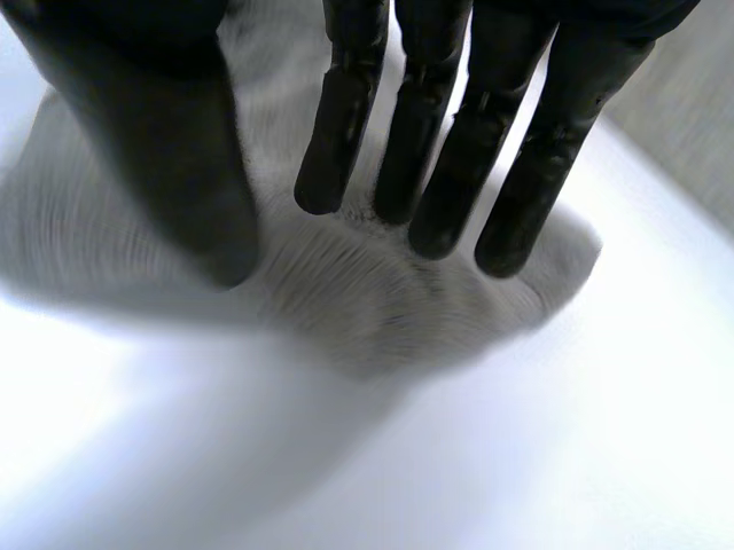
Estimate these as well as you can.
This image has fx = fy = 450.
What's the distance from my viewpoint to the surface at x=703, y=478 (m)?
0.305 m

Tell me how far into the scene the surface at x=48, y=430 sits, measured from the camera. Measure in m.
0.234 m

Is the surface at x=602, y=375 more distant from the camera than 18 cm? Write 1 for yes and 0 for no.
1

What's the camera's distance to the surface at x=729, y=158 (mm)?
528 mm

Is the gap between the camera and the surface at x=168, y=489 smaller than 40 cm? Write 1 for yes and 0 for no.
1

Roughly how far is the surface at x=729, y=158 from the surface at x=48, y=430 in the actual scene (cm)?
70.0 cm

